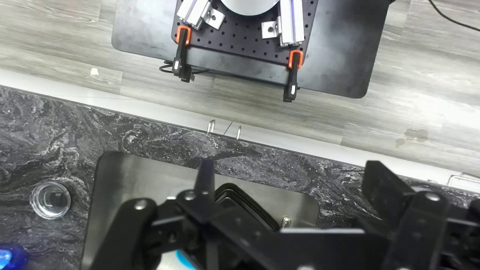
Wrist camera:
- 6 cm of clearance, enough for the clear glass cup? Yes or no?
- no
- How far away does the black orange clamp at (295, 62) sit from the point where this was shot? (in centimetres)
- Somewhere near 59.6 cm.
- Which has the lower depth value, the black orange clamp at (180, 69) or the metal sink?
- The black orange clamp is nearer.
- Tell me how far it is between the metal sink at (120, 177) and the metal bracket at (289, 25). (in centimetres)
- I get 59.1 cm.
